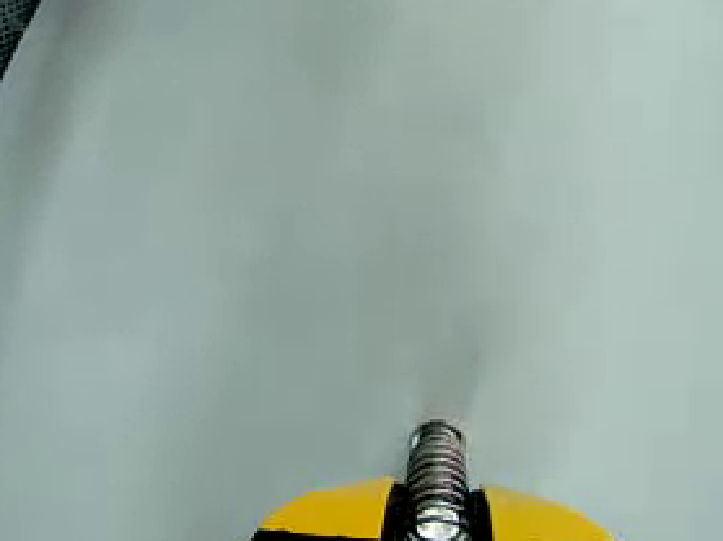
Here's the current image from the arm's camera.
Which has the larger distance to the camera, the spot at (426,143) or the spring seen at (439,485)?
The spot at (426,143)

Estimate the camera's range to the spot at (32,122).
Approximately 0.194 m

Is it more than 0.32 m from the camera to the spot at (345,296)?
Nope

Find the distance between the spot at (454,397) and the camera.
Approximately 0.165 m

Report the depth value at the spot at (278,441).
Approximately 0.173 m

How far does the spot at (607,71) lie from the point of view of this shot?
Approximately 0.163 m

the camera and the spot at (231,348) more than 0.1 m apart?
Yep

